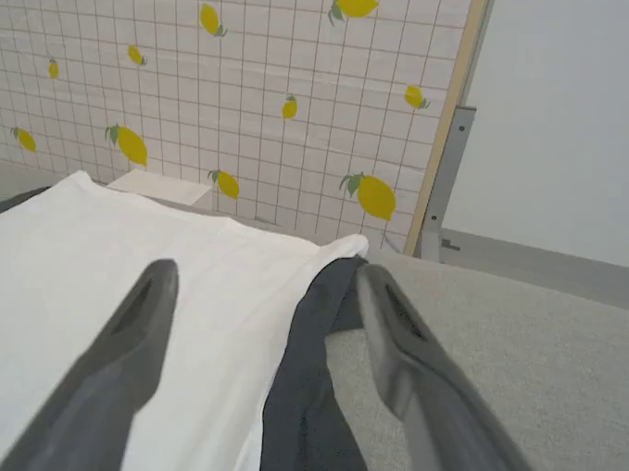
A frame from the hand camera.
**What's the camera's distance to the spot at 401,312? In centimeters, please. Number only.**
9.6

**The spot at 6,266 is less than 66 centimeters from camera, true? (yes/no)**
yes

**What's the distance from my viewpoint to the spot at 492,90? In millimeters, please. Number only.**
1015

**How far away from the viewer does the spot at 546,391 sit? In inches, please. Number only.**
12.8

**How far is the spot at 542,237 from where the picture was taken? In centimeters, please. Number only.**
114.4

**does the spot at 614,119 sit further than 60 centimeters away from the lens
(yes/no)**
yes

